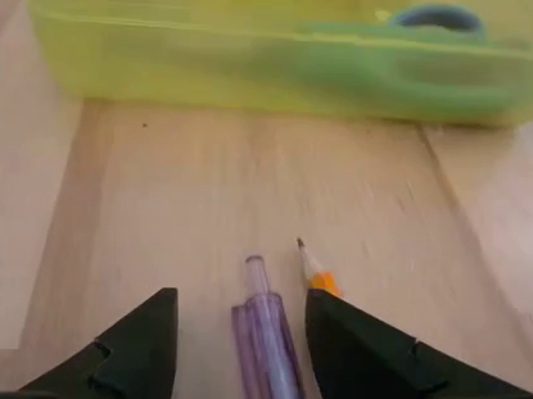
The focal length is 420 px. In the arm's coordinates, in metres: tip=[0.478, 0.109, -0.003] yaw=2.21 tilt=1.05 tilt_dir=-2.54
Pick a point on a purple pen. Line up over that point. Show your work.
Purple pen: pixel (274, 359)
Where the gripper would land: (245, 315)
Error right in the image ≈ 0.006 m
Error up in the image ≈ -0.012 m
Image right, in the arm's axes = (cos(yaw), sin(yaw)) = (cos(2.21), sin(2.21)) = (-0.597, 0.803)
Image up, in the arm's axes = (-sin(yaw), cos(yaw)) = (-0.803, -0.597)
Move = error right × image right + error up × image up = 0.006 × (-0.597, 0.803) + (-0.012) × (-0.803, -0.597) = (0.006, 0.012) m
New position = tip + move = (0.478, 0.109) + (0.006, 0.012) = (0.484, 0.121) m
Distance to move = √(0.006² + 0.012²) = 0.013 m
Lined up before moving (within 0.02 m)? 0.013 < 0.02, so yes
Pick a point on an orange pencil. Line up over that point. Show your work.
Orange pencil: pixel (316, 272)
Where the gripper would land: (245, 315)
Error right in the image ≈ 0.022 m
Error up in the image ≈ 0.014 m
Image right, in the arm's axes = (cos(yaw), sin(yaw)) = (cos(2.21), sin(2.21)) = (-0.597, 0.803)
Image up, in the arm's axes = (-sin(yaw), cos(yaw)) = (-0.803, -0.597)
Move = error right × image right + error up × image up = 0.022 × (-0.597, 0.803) + 0.014 × (-0.803, -0.597) = (-0.024, 0.009) m
New position = tip + move = (0.478, 0.109) + (-0.024, 0.009) = (0.454, 0.118) m
Distance to move = √((-0.024)² + 0.009²) = 0.026 m
Lined up before moving (within 0.02 m)? 0.026 ≥ 0.02, so no
